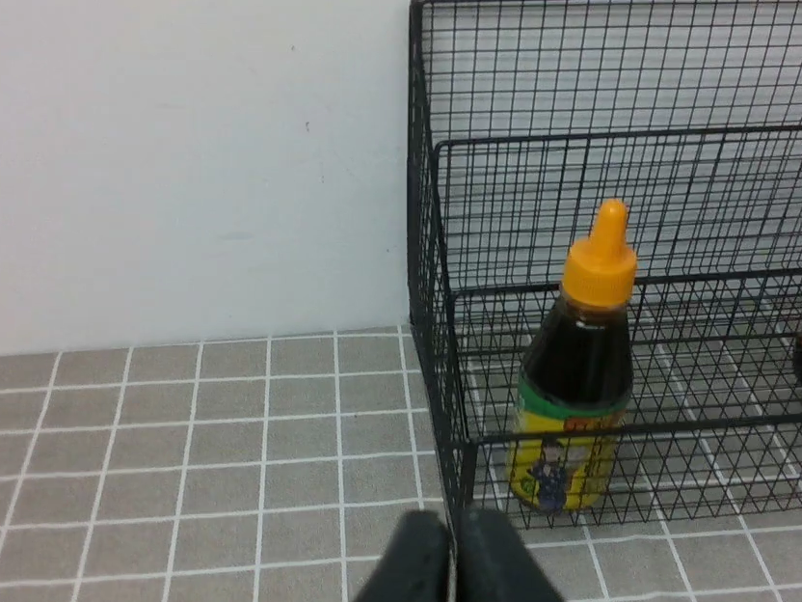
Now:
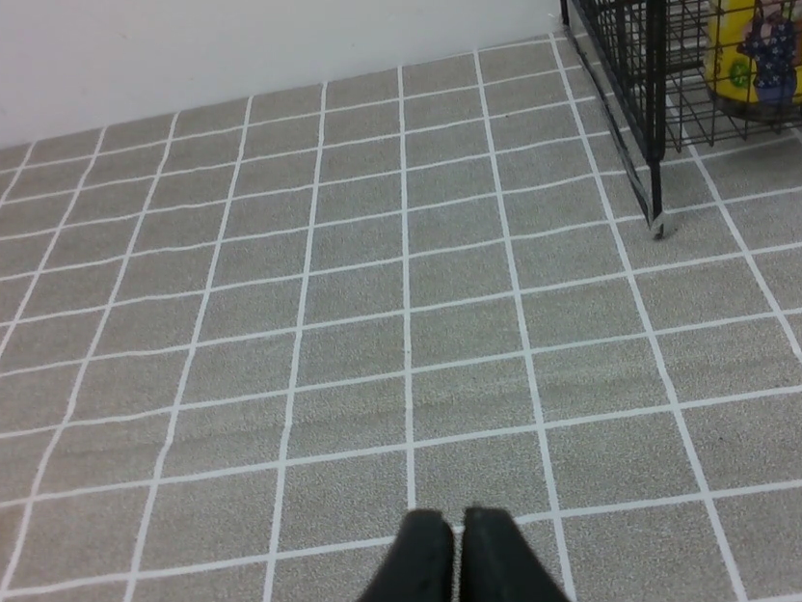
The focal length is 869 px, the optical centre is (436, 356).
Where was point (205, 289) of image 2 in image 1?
[77, 579]
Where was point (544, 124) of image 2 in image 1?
[384, 433]
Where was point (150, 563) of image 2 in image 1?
out of view
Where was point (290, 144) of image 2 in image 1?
[164, 413]
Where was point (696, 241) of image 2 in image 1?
hidden
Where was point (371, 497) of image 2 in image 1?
out of view
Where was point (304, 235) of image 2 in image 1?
[170, 527]
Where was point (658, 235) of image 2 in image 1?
hidden
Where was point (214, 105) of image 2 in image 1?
[96, 348]
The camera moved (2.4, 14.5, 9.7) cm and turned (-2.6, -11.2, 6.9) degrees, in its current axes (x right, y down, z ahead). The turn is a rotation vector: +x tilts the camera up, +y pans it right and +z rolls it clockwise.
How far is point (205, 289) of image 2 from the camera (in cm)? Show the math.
In image 1: (77, 579)
Lens distortion: small
Without the rotation = (77, 579) rotated by (2.6, 11.2, -6.9) degrees = (290, 555)
Shift in y = 555 - 289 = 266 px
Pixels from centre = 555 - 356 = 199 px
Depth = (focal length * move down - pixels from centre * move ahead) / shift = (869 * 14.5 - 199 * 9.7) / 266 = (12600.5 - 1930.3) / 266 = 10670.2 / 266 = 40.1 cm
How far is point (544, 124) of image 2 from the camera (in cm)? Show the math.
In image 1: (384, 433)
Lens distortion: small
Without the rotation = (384, 433) rotated by (2.6, 11.2, -6.9) degrees = (562, 389)
Shift in y = 389 - 124 = 265 px
Pixels from centre = 389 - 356 = 33 px
Depth = (focal length * move down - pixels from centre * move ahead) / shift = (869 * 14.5 - 33 * 9.7) / 265 = (12600.5 - 320.1) / 265 = 12280.4 / 265 = 46.3 cm
